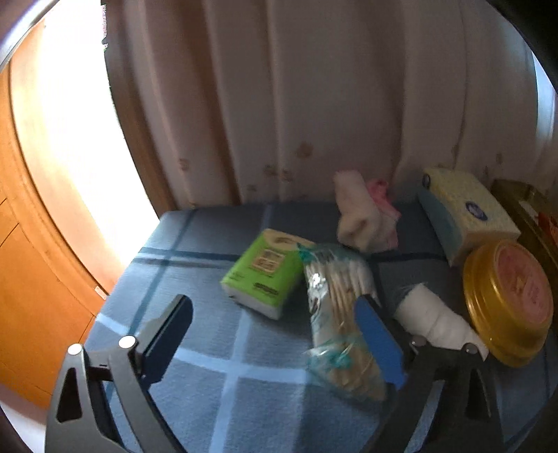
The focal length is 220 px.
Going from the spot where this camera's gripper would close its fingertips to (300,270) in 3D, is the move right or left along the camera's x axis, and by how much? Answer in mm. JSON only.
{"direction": "right", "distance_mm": 20}

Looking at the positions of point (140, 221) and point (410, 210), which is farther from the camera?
point (140, 221)

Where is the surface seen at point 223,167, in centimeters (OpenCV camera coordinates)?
(-6.0, -8.4, 23.7)

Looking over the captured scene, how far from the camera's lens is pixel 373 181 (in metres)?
0.214

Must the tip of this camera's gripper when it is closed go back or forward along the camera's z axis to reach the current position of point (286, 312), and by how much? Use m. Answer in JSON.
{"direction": "forward", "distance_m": 0.026}

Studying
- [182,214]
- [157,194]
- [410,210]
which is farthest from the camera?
[157,194]

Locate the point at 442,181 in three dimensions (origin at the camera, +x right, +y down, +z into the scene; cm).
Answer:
(19.0, -6.5, 17.9)

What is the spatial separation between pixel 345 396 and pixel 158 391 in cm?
13.2

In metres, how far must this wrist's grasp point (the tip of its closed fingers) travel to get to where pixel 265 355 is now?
0.046

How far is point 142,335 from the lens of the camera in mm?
68

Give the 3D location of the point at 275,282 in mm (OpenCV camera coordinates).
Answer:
(1, 31, 151)

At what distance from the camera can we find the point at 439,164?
7.93 inches

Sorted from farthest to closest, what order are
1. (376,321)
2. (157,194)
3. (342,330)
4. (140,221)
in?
1. (140,221)
2. (157,194)
3. (342,330)
4. (376,321)

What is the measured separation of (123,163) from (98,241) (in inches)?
20.07

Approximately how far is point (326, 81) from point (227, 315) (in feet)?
0.736

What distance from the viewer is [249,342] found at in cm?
14.1

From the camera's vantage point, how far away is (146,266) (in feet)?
0.703

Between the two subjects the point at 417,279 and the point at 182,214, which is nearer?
the point at 417,279

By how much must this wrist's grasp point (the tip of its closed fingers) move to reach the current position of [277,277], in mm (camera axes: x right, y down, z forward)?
(3, -6, 23)

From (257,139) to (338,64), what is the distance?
115 millimetres

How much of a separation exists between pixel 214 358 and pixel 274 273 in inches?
3.09

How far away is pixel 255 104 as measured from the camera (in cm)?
17.4

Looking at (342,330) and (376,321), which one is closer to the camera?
(376,321)

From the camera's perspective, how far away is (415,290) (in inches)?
4.67

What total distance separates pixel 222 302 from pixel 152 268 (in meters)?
0.103

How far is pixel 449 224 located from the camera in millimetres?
158

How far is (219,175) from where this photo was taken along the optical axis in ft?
0.804
